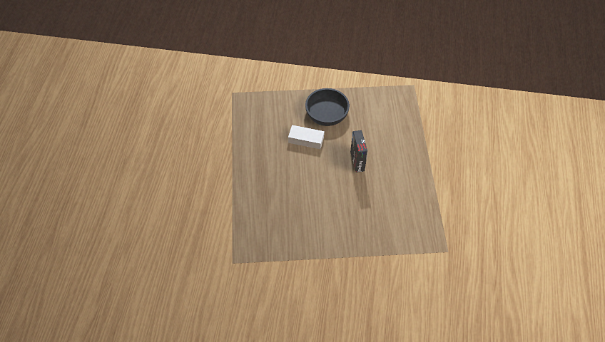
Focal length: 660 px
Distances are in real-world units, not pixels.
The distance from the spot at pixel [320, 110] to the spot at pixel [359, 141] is 13 cm.
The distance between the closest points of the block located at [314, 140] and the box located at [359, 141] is 5 cm.
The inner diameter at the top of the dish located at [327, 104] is 7 cm.
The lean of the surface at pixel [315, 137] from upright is 90°.
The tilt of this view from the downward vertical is 34°.
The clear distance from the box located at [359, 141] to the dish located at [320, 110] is 5 cm.
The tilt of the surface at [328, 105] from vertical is 90°.
